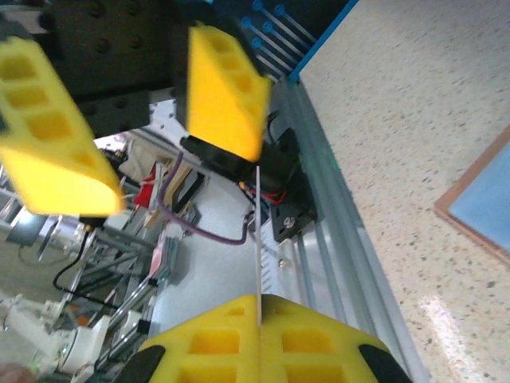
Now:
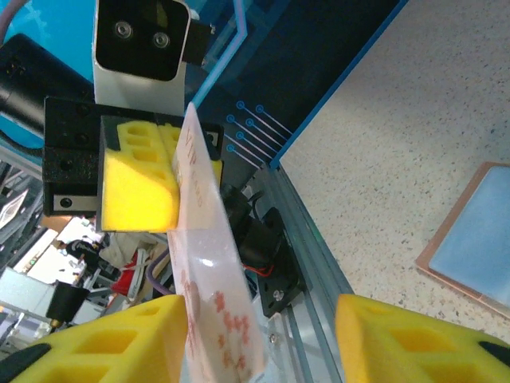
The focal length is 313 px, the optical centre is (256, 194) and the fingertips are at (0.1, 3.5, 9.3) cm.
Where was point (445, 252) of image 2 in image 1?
[470, 197]
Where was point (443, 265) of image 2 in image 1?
[464, 211]
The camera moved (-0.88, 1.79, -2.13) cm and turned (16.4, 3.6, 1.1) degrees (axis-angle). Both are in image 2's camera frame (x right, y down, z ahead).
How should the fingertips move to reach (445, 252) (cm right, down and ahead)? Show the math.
In image 1: (470, 197)
Lens distortion: small
Without the rotation = (470, 197) rotated by (-16.4, -3.6, -1.1) degrees = (451, 283)
Disparity in y = 283 - 252 = 31 px
Pixels from centre = 283 - 194 = 89 px
Depth = (focal length · move down - pixels from centre · move ahead) / disparity = (313 · 1.79 - 89 · (-2.13)) / 31 = (560.27 - (-189.57)) / 31 = 749.84 / 31 = 24.2 cm
Right of the camera ≈ 14.8 cm
Down from the camera ≈ 4.5 cm
From the fingertips = (right, down, depth) - fingertips = (14.8, 4.5, 24.2) - (0.1, 3.5, 9.3) = (14.7, 1.0, 14.9) cm
Between the fingers? no
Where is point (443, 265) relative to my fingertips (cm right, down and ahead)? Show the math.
In image 1: (464, 211)
Lens distortion: small
Without the rotation = (464, 211) rotated by (-16.4, -3.6, -1.1) degrees = (448, 298)
Disparity in y = 298 - 265 = 33 px
Pixels from centre = 298 - 194 = 104 px
Depth = (focal length · move down - pixels from centre · move ahead) / disparity = (313 · 1.79 - 104 · (-2.13)) / 33 = (560.27 - (-221.52)) / 33 = 781.79 / 33 = 23.7 cm
Right of the camera ≈ 14.4 cm
Down from the camera ≈ 5.4 cm
From the fingertips = (right, down, depth) - fingertips = (14.4, 5.4, 23.7) - (0.1, 3.5, 9.3) = (14.3, 1.9, 14.4) cm
Between the fingers? no
